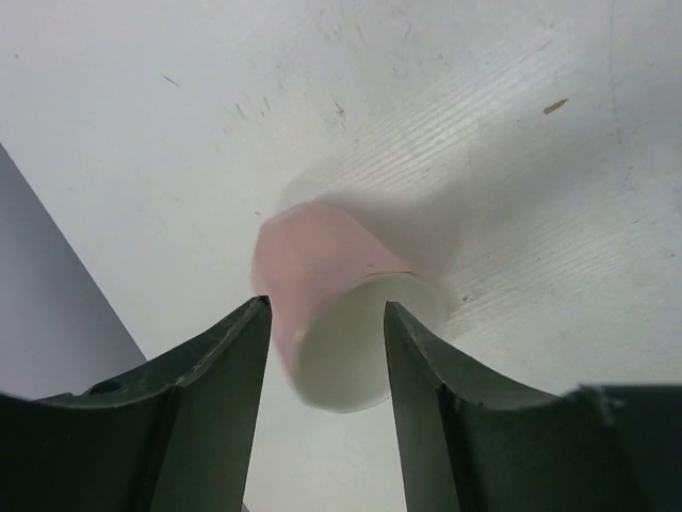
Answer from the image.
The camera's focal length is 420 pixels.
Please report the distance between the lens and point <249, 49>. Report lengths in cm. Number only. 27.6
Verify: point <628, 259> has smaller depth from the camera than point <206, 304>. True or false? True.
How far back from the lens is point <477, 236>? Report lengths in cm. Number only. 25.8
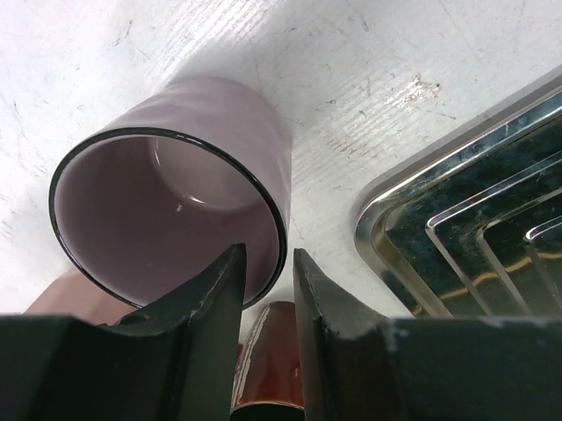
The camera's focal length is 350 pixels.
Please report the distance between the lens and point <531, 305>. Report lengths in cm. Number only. 24.8
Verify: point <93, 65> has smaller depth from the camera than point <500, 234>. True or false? True.
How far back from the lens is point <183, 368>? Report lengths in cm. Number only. 6.0
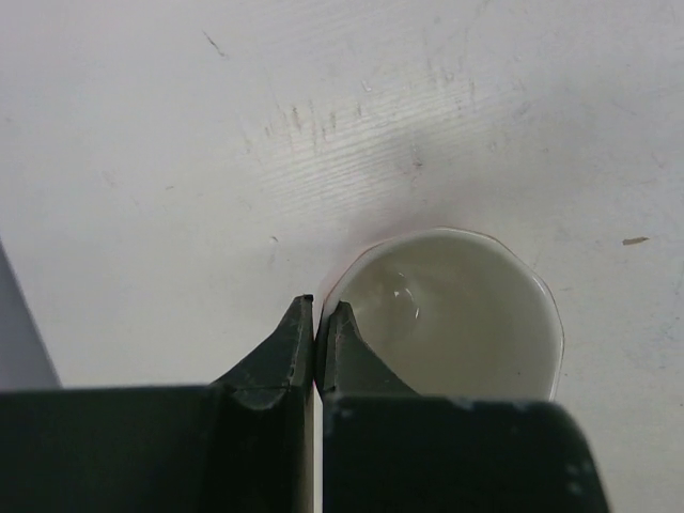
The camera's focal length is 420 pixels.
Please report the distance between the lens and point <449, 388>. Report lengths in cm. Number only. 19.8
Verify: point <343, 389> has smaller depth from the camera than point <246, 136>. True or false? True.
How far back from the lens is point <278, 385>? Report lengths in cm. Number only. 7.7
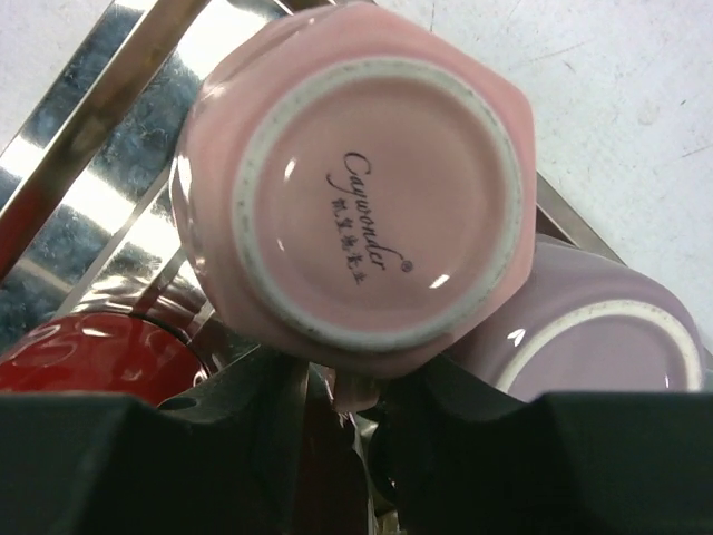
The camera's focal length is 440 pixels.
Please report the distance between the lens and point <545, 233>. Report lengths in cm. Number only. 19.6
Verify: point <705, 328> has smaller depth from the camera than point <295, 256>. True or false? False.
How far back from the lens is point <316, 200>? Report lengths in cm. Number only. 7.1
